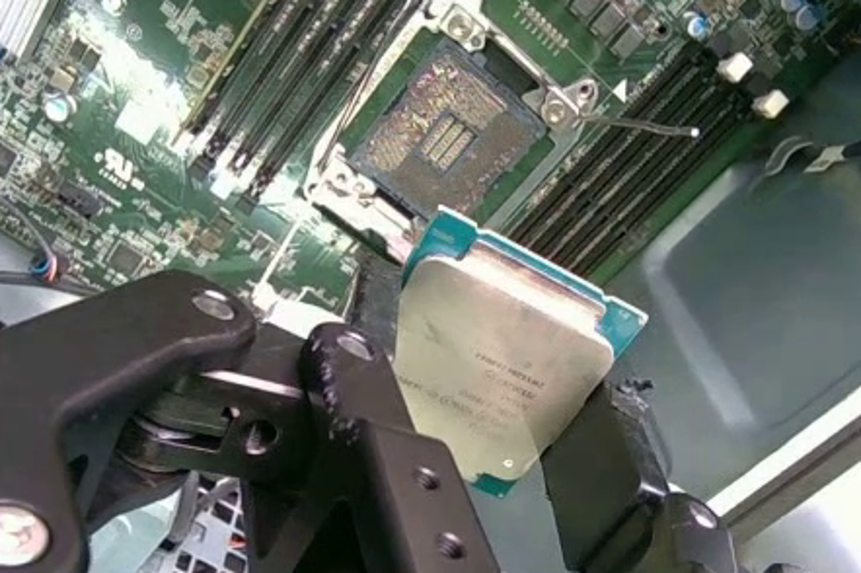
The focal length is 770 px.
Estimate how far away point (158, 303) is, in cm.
10.0
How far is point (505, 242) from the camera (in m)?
0.14
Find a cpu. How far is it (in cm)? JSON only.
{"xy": [497, 359], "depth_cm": 14.5}
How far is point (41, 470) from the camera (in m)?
0.07
